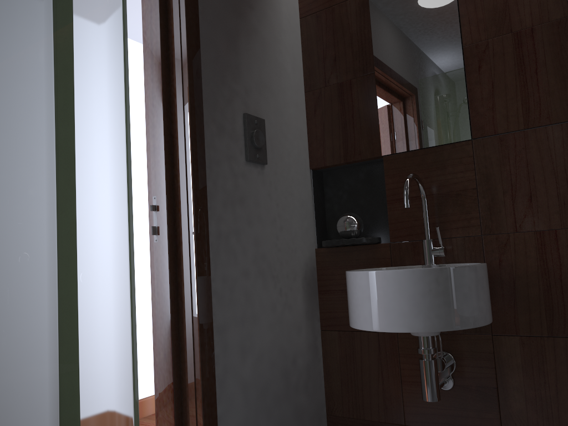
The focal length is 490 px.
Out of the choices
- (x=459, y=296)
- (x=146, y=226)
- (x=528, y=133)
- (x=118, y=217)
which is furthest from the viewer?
(x=146, y=226)

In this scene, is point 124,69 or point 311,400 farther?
point 311,400

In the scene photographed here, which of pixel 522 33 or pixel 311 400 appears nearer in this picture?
pixel 522 33

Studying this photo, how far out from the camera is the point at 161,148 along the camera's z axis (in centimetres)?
145

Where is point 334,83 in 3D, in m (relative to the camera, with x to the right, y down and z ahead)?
(0.20, -0.51, 1.93)

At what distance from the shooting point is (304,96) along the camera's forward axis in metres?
2.01

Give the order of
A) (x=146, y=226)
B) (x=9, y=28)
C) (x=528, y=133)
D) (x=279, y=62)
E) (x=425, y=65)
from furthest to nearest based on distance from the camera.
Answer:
(x=146, y=226) > (x=279, y=62) > (x=425, y=65) > (x=528, y=133) > (x=9, y=28)

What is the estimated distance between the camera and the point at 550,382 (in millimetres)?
1464

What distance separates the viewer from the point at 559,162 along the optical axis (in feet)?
4.86

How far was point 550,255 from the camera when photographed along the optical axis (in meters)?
1.48

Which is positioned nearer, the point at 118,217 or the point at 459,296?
the point at 118,217

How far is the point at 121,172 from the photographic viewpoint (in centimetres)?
30

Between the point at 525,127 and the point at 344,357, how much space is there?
102 centimetres

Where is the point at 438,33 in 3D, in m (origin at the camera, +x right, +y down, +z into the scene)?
(0.53, -0.62, 1.70)

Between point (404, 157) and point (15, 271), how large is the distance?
1628 mm

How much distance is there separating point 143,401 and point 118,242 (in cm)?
310

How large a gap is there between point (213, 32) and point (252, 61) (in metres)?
0.20

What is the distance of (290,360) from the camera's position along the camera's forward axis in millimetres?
1726

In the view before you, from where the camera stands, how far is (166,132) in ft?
4.77

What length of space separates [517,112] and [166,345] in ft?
4.21

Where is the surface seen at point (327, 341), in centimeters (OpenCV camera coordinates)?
(17, 49, 189)

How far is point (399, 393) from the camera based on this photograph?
1.72 metres
